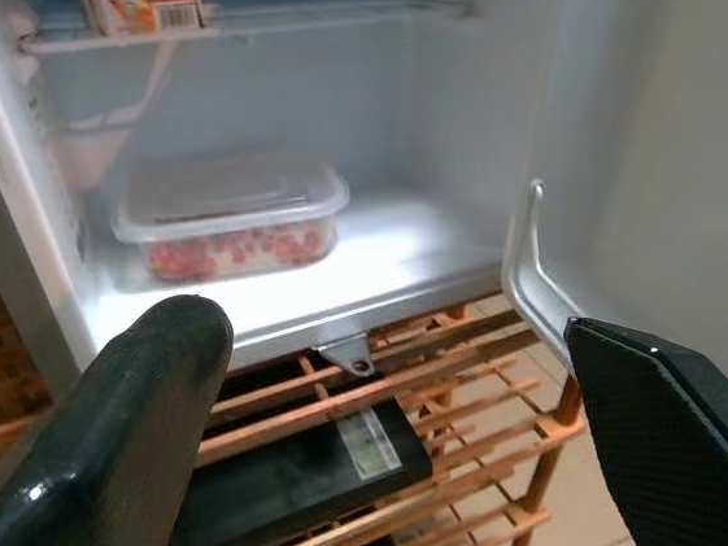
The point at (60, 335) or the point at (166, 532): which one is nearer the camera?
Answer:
point at (166, 532)
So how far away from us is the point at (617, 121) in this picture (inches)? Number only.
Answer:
14.4
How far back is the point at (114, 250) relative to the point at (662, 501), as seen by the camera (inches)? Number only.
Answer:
14.0
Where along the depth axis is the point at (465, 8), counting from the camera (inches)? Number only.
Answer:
17.7
